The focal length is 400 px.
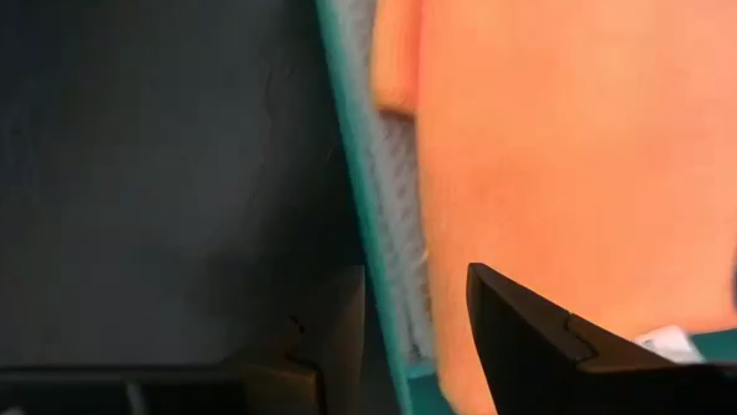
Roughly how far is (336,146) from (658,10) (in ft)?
0.471

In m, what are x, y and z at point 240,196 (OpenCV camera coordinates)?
(-0.057, -0.005, 0.183)

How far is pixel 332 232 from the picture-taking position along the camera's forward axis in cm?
19.0

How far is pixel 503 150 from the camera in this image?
14.9 cm

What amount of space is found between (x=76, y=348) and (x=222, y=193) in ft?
0.289

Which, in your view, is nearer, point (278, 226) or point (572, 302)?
point (572, 302)

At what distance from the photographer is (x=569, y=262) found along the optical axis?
0.158m

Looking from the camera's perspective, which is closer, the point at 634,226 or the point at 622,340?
the point at 622,340

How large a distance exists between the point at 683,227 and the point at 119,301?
0.788 ft

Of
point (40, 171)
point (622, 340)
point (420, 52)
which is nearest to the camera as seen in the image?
point (622, 340)

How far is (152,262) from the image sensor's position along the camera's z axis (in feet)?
0.576

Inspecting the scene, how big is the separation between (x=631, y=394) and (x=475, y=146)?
110mm

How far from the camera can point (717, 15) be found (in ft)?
0.517

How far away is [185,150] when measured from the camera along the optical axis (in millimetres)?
179

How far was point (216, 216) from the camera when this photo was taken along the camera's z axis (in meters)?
0.181

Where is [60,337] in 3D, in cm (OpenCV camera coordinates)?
(-12.9, 5.4, 16.9)

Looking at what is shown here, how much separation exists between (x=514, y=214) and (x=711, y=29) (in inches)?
4.45

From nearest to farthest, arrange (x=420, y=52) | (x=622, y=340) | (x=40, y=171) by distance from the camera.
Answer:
1. (x=622, y=340)
2. (x=420, y=52)
3. (x=40, y=171)

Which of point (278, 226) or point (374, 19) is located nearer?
point (374, 19)

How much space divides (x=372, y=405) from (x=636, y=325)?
0.124 metres

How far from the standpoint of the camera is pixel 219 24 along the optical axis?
0.598ft

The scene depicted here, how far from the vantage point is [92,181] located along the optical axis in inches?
6.77

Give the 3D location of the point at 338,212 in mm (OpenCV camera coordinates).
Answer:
(-14, 2, 190)
